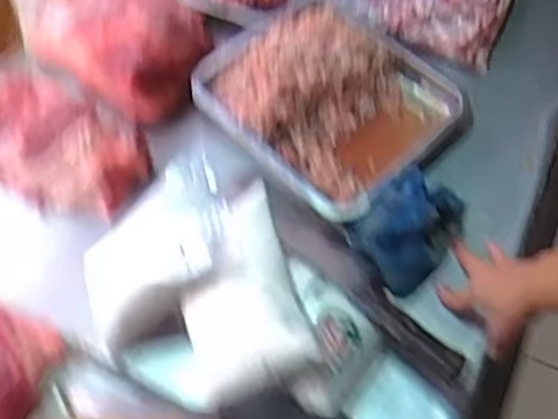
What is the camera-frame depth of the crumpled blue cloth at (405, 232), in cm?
80.8
